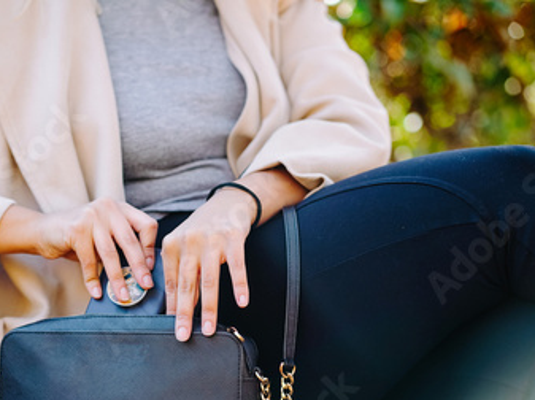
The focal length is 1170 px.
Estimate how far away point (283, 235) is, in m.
1.045
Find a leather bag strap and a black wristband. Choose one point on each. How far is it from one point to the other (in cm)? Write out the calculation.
Leather bag strap: at (291, 283), depth ≈ 102.1 cm
Black wristband: at (243, 189), depth ≈ 108.5 cm
Difference in the image plane ≈ 9.4 cm
Depth difference = 108.5 - 102.1 = 6.4 cm
Straight-line distance = sqrt(difference in the image plane^2 + depth difference^2) = sqrt(9.4^2 + 6.4^2) = 11.4 cm
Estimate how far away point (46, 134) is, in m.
1.189
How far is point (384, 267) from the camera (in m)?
1.010
